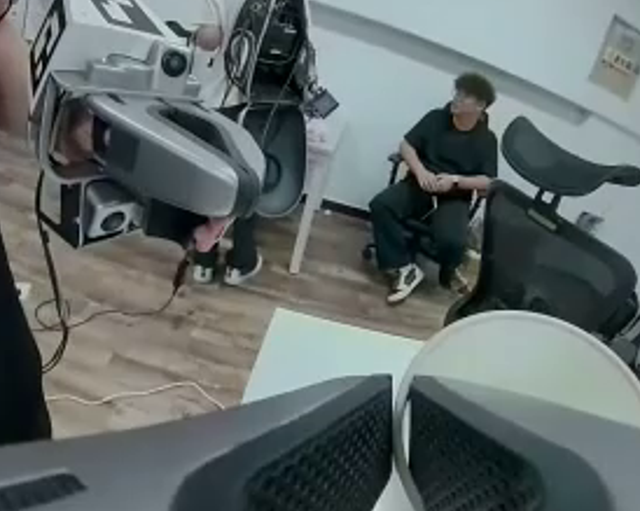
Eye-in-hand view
Distance from camera to the spot at x=216, y=402: does it exceed 0.6 meters?
(A) No
(B) Yes
B
the depth at the spot at x=279, y=59?
(A) 1.26 meters
(B) 0.58 meters
(C) 2.73 meters
A
Estimate the real-world distance between the spot at x=279, y=59 and the spot at x=519, y=45.
(A) 1.86 meters
(B) 0.87 meters
A
From the spot at x=216, y=402, how far is the spot at x=482, y=94?
(A) 2.00 meters
(B) 3.69 meters
A
